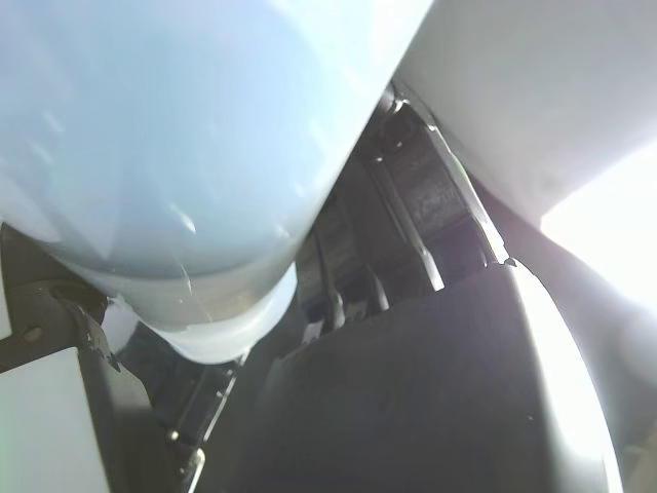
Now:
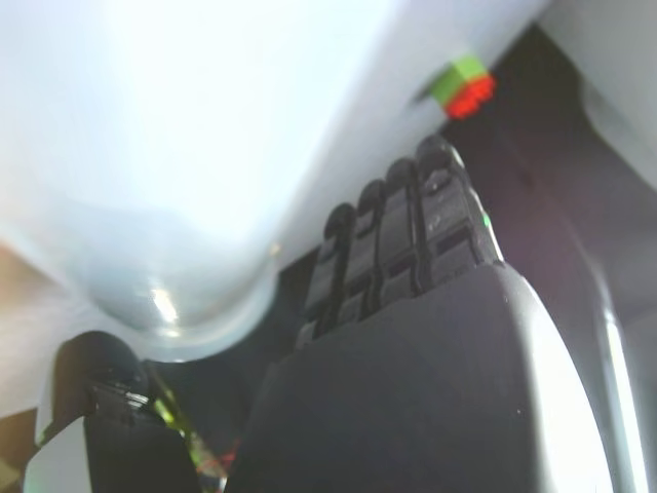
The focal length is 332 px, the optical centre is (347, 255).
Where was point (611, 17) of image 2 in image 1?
[439, 52]
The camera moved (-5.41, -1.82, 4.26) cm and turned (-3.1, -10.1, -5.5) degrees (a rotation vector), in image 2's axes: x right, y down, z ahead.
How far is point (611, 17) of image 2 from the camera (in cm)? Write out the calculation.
In image 1: (439, 52)
Lens distortion: too large to triangulate
Estimated depth: about 30.4 cm
